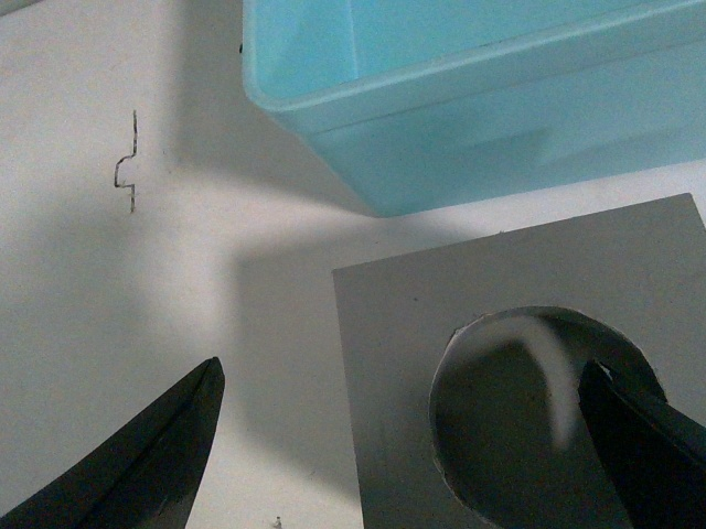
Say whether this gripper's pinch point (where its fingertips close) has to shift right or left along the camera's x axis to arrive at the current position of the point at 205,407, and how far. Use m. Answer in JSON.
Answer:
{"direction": "left", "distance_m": 0.039}

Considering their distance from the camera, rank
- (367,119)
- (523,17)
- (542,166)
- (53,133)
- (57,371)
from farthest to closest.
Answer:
(53,133)
(57,371)
(523,17)
(542,166)
(367,119)

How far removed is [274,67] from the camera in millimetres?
129

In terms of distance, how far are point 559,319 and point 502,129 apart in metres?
0.061

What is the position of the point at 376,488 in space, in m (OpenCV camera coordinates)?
(0.006, 0.051, 0.103)

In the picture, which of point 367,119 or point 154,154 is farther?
point 154,154

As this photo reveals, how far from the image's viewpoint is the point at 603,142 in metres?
0.151

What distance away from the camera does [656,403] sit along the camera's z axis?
83 mm

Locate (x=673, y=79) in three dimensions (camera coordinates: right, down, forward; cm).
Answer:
(8.5, -5.1, 11.6)

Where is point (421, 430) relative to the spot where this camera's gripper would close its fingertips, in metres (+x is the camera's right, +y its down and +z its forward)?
(0.007, 0.016, 0.002)

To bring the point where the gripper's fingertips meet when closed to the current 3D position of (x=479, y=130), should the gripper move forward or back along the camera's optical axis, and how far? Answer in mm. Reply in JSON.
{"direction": "forward", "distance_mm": 30}

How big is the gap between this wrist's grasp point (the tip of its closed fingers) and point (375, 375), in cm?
1.0

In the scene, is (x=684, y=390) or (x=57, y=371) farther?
(x=57, y=371)

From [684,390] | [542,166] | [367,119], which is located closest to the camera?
[684,390]

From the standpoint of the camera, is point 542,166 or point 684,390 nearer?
point 684,390

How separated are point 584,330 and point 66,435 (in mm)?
253

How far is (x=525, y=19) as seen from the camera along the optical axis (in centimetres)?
21.3

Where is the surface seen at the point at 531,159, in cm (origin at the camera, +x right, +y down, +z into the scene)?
(6.4, -4.0, 15.8)

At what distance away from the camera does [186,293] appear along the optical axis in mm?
232

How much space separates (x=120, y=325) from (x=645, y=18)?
25.3 centimetres

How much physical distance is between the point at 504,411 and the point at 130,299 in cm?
20.9

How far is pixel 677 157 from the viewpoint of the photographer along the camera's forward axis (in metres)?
0.172

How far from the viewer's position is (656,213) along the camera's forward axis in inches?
3.98

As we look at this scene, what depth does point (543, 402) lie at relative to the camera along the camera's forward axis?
0.349ft

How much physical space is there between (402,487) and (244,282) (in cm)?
14.6

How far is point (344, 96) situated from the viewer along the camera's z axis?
0.351 feet

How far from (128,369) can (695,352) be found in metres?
0.238
